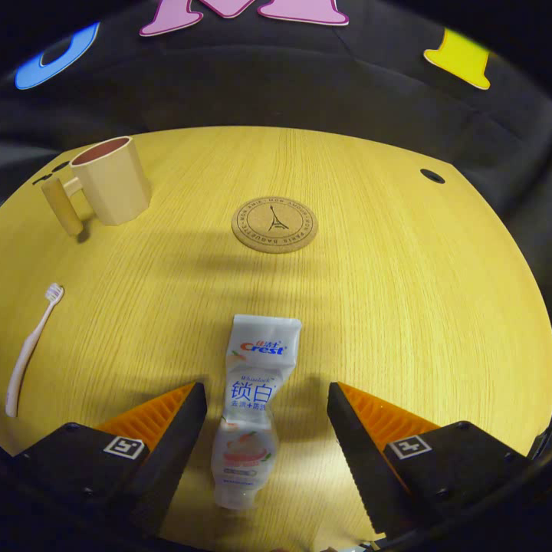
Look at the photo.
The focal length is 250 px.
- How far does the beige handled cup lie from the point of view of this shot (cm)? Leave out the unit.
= 20.3
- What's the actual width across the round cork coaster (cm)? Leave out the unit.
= 9.2
